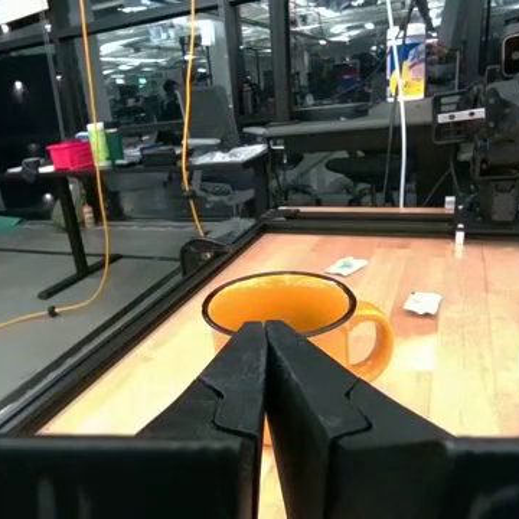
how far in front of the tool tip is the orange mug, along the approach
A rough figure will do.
About 26 centimeters

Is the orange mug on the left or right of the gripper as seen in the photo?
Right

